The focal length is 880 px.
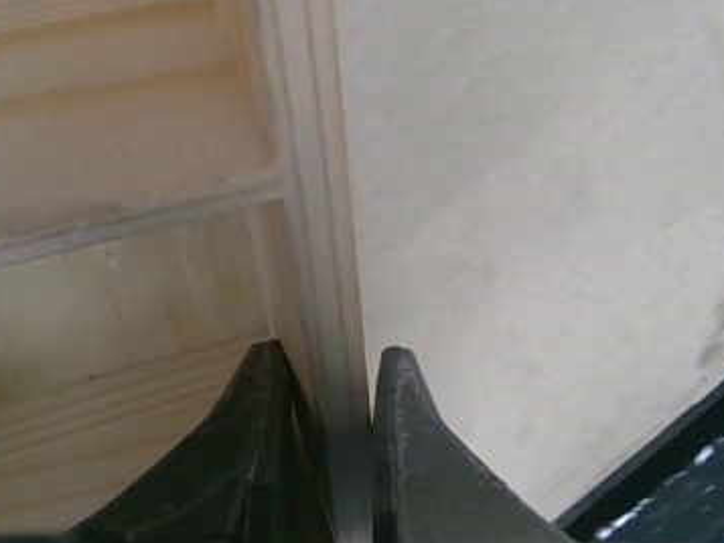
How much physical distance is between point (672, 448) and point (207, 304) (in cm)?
15.9

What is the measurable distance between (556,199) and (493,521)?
10.9 centimetres

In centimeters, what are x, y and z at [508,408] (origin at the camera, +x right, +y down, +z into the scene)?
(3.7, 3.4, 22.1)

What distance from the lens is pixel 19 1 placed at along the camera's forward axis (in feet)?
0.397

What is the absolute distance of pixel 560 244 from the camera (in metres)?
0.186

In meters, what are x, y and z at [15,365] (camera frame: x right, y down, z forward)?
(-0.066, 0.018, 0.169)

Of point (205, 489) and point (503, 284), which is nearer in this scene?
point (205, 489)

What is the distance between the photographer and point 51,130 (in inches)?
4.00

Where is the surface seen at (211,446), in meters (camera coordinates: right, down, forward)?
(-0.016, 0.019, 0.097)

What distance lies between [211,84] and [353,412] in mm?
47

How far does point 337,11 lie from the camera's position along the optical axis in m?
0.133

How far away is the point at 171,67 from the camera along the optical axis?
0.355 feet

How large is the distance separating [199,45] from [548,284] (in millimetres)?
108

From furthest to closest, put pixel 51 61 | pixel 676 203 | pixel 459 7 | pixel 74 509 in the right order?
pixel 676 203 > pixel 74 509 > pixel 459 7 > pixel 51 61

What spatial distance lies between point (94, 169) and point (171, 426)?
81 millimetres

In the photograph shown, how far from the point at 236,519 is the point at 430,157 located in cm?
9.4

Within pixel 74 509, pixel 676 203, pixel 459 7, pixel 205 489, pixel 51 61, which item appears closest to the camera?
pixel 205 489

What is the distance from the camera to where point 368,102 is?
0.146 m

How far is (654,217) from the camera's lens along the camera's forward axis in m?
0.190

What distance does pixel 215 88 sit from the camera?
105 mm

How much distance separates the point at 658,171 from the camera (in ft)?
0.590

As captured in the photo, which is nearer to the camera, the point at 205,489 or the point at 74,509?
the point at 205,489
